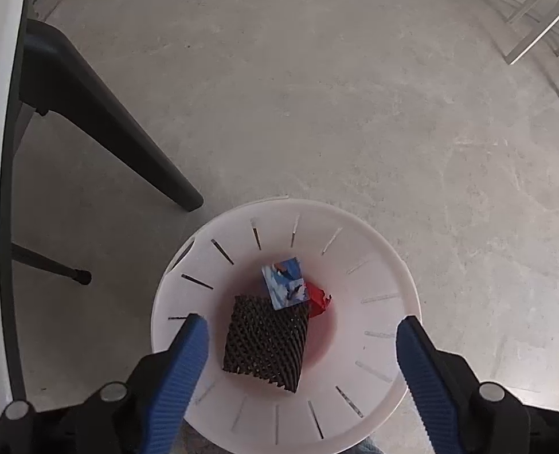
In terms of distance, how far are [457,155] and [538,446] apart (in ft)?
3.324

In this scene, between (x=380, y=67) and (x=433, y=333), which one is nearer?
(x=433, y=333)

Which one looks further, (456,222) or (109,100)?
(456,222)

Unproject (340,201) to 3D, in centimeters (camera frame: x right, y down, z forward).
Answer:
(15.4, -6.5, 87.6)

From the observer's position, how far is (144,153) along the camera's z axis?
524mm

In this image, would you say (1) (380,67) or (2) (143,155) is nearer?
(2) (143,155)

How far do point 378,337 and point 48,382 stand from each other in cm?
89.2

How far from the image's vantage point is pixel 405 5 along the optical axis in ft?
3.497

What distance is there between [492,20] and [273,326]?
147.0 cm

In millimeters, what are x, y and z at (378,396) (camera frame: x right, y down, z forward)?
(97, 169, 312)

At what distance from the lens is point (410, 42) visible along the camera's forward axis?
1017 mm

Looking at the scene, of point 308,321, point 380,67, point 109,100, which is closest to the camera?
point 109,100

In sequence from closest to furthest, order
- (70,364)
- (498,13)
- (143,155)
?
(143,155) < (70,364) < (498,13)

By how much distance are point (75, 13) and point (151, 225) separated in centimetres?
101.9

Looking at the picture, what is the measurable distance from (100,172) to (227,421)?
2.635 feet

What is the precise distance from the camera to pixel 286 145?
91.0 cm

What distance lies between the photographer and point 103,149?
904 millimetres

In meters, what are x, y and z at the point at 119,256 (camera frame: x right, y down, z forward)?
(-0.409, 0.072, 0.834)

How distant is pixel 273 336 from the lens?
17.69 inches

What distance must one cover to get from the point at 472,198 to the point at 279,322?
2.382 feet

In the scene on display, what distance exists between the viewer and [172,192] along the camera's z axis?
711mm

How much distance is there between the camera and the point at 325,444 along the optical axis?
0.940 feet

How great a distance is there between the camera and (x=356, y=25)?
1.027 meters
